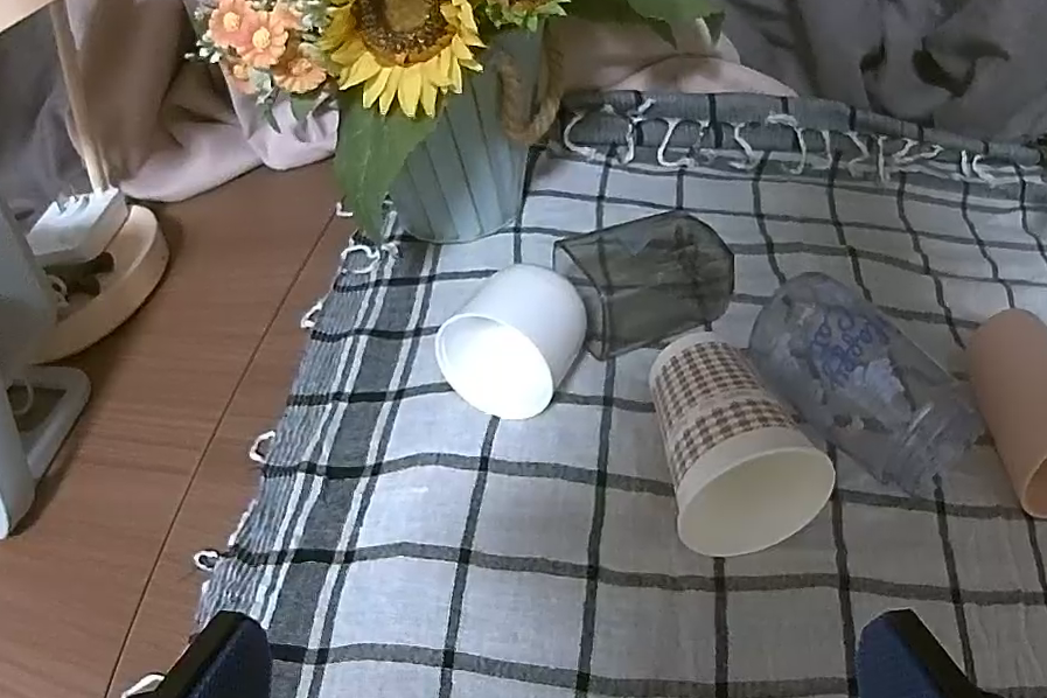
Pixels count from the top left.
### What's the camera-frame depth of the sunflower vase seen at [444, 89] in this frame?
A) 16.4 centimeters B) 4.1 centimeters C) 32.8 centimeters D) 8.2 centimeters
C)

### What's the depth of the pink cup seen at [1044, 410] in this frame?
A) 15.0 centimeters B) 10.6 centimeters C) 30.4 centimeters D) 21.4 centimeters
C)

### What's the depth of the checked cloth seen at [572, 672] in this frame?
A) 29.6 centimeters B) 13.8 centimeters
A)

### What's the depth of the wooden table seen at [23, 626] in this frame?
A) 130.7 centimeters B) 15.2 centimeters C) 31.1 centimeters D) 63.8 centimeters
C)

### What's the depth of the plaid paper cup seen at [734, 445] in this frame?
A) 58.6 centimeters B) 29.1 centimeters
B)

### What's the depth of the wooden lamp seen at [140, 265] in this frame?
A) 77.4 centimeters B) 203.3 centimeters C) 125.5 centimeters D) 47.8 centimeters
D)

